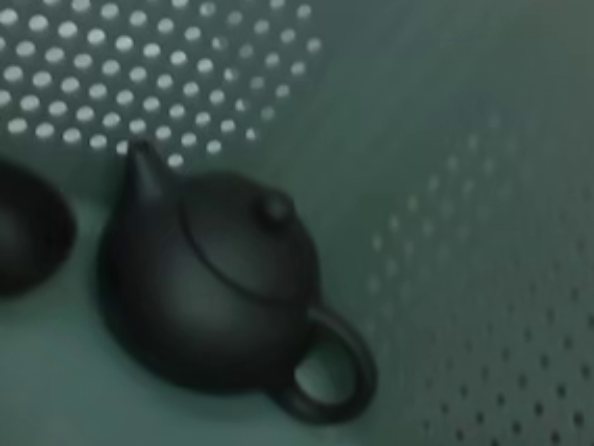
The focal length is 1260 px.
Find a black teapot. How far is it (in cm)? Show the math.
Location: (209, 257)
Endpoints: (100, 243), (353, 328)
Span in the image = sqrt((353 - 100)^2 + (328 - 243)^2) = 267 px
Physical span: about 8.9 cm
Distance = focal length * physical span / span in the image = 1260 * 8.9 / 267 = 42.0 cm
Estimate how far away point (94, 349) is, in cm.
40.9
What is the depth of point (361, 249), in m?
0.450
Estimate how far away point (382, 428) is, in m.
0.433
